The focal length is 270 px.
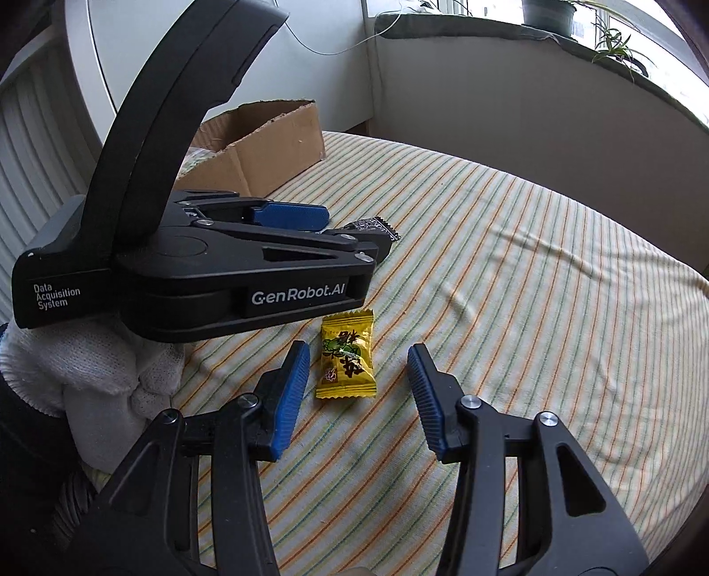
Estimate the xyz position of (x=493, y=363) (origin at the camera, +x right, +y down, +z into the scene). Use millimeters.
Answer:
(68, 41, 118)

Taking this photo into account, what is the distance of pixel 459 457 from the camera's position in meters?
0.06

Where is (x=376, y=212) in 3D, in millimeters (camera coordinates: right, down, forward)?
(15, -50, 197)

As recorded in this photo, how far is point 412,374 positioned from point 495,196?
0.546 ft

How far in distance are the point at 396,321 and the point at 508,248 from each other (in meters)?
0.09

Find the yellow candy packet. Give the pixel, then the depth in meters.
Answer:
(346, 355), 0.122 meters

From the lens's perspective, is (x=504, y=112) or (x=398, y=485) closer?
(x=398, y=485)

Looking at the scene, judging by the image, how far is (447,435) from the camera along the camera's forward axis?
2.65 inches

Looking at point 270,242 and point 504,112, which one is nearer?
point 270,242

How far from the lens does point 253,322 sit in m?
0.07

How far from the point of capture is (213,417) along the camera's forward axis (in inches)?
2.80

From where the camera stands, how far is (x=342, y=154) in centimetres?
26.3

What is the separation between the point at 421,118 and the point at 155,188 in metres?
0.73

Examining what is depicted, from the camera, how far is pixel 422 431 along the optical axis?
0.336ft

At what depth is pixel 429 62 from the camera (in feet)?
1.59

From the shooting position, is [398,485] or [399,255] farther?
[399,255]

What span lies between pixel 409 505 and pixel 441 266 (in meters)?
0.13

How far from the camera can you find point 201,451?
61 millimetres
